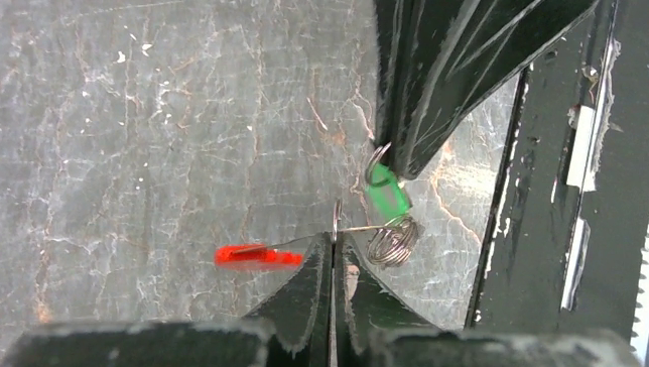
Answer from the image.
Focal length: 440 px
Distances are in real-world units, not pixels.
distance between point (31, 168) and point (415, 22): 0.40 m
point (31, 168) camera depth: 0.39 m
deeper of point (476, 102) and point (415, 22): Point (476, 102)
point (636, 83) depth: 0.35 m
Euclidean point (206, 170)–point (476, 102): 0.28 m
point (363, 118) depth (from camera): 0.37 m
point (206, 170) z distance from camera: 0.37 m
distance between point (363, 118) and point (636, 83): 0.23 m
